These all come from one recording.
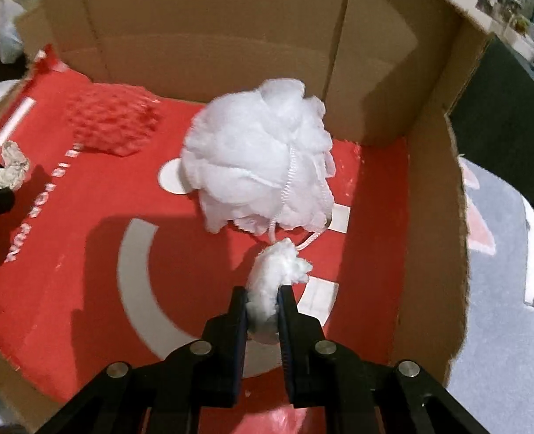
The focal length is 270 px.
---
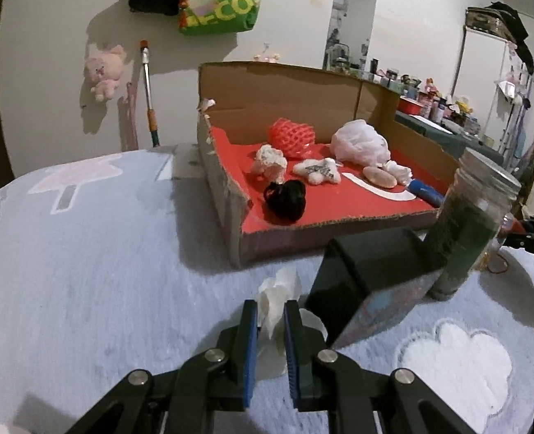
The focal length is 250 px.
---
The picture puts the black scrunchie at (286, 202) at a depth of 21.8 cm.
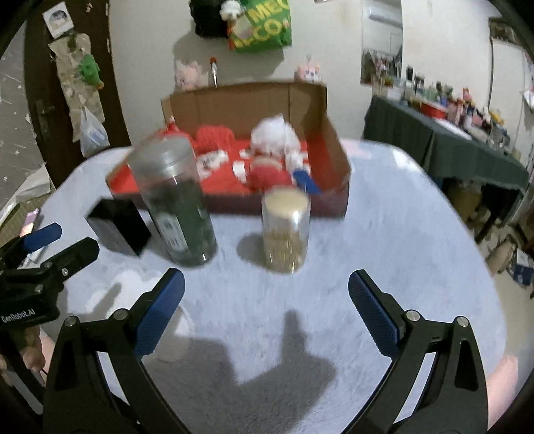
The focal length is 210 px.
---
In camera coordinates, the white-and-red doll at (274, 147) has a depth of 35.2 cm.
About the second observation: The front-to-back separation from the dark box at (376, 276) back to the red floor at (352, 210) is 15.4 cm.
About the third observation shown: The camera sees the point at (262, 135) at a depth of 35.6 cm.
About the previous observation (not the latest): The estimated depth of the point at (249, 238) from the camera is 17.1 cm.
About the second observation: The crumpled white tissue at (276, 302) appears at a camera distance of 11.6 cm.
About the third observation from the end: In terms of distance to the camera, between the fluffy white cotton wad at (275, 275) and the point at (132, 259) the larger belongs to the point at (132, 259).
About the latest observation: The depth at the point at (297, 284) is 18.8 cm.
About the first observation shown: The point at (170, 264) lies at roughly 15.4 cm from the camera.
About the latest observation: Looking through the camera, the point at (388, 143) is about 91.1 cm away.
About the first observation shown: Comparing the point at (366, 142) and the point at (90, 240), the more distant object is the point at (366, 142).
